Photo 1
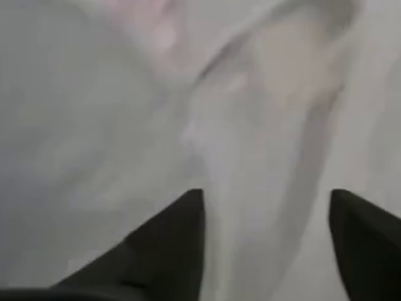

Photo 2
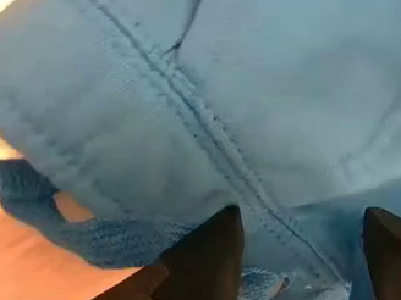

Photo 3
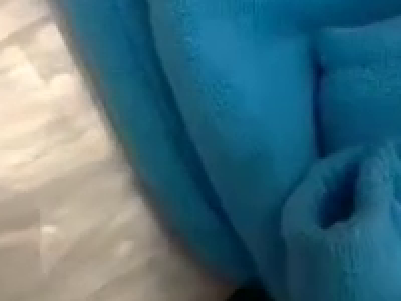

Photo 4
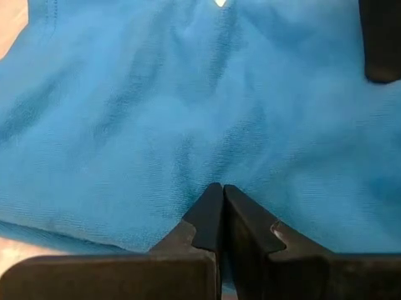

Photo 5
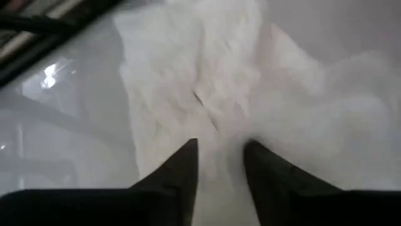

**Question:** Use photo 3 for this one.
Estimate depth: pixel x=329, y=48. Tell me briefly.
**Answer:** I'd say 106 mm.

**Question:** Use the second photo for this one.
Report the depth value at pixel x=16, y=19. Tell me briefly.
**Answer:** I'd say 91 mm.

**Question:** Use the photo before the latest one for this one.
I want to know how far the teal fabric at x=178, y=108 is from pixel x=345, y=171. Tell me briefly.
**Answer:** 76 mm or so.

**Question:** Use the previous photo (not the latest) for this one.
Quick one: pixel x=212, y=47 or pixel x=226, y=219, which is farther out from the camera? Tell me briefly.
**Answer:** Pixel x=212, y=47.

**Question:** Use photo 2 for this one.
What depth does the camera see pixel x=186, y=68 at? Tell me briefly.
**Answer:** It's roughly 99 mm from the lens.

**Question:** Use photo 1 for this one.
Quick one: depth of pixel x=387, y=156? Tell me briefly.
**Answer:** 180 mm or so.

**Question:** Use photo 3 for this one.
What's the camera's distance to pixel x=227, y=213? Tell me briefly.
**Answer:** The depth is 100 mm.

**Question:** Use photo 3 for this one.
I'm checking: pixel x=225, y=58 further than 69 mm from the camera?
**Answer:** yes

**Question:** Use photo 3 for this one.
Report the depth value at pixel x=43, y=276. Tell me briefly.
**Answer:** 94 mm or so.

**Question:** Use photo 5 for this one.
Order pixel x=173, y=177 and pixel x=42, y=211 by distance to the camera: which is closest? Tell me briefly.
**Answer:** Pixel x=42, y=211 is the nearer one.

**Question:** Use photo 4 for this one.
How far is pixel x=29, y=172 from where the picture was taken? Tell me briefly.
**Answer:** Close to 127 mm.

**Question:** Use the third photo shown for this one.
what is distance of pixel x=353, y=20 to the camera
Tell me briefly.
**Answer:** 110 mm, roughly.

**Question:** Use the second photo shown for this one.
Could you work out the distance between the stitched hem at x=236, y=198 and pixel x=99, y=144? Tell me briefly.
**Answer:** It's about 36 mm.

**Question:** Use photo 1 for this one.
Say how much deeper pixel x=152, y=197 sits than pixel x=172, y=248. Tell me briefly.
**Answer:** Around 121 mm, I think.

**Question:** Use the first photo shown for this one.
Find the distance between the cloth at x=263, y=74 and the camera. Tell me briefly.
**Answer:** I'd estimate 193 mm.

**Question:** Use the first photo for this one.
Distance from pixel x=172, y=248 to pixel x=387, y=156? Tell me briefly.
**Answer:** I'd say 141 mm.

